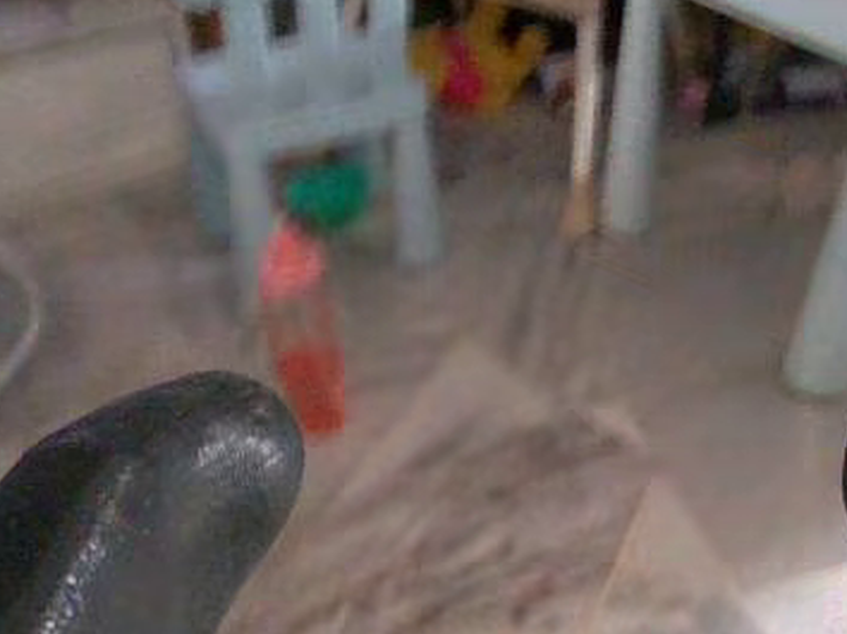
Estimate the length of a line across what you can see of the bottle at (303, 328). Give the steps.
Real size ≈ 8.2 cm
Opposite edges: (266, 335), (337, 323)
Size in pixels = √((337 − 266)² + (335 − 323)²) = 72 px
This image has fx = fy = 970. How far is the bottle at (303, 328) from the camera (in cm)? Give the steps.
Distance = focal length × real size / size in pixels = 970 × 8.2 / 72 = 110.5 cm
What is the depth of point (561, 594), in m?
1.010
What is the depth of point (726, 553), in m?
1.051
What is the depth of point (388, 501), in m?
1.105
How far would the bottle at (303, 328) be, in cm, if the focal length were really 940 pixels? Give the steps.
Distance = focal length × real size / size in pixels = 940 × 8.2 / 72 = 107.1 cm
